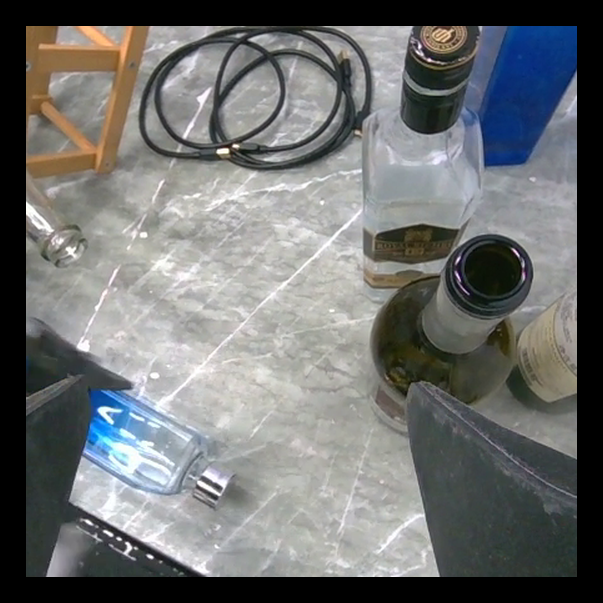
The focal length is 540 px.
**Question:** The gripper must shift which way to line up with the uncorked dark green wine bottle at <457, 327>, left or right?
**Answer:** Right

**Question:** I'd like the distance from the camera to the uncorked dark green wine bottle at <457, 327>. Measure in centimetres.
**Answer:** Around 20.8 cm

